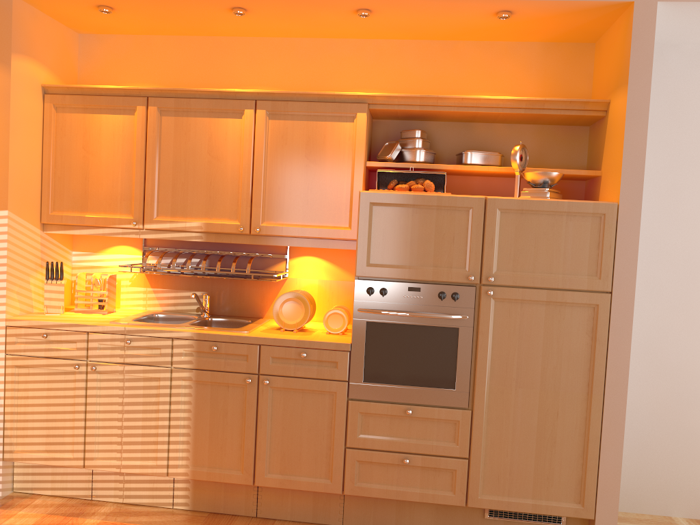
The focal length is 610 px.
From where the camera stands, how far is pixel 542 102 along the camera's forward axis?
305 centimetres

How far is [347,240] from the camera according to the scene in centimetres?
322

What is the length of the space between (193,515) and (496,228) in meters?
2.11

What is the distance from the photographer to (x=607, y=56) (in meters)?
3.09

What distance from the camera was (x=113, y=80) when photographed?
143 inches

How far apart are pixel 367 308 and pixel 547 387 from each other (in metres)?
0.92

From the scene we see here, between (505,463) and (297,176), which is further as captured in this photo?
(297,176)

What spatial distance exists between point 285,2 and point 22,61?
1419 millimetres

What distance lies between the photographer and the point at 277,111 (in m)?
3.20

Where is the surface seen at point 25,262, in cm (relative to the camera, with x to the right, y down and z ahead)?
(-175, 0, 327)

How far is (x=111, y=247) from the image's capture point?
145 inches

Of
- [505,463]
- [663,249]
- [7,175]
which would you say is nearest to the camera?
[505,463]

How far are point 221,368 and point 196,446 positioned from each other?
1.40ft

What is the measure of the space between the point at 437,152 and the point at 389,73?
0.53 m

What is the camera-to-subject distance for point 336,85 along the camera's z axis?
349 centimetres

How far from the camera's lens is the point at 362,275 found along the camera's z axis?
9.58 ft

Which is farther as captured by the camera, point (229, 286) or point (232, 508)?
point (229, 286)

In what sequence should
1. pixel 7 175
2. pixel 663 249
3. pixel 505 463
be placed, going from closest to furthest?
pixel 505 463, pixel 7 175, pixel 663 249

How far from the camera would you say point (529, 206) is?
2821mm

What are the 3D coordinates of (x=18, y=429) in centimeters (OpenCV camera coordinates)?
(-173, 87, 317)

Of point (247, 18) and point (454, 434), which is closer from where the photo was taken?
point (454, 434)

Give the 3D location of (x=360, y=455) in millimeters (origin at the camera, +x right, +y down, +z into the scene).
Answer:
(52, 944, 2964)

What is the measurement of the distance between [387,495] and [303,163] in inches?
68.4
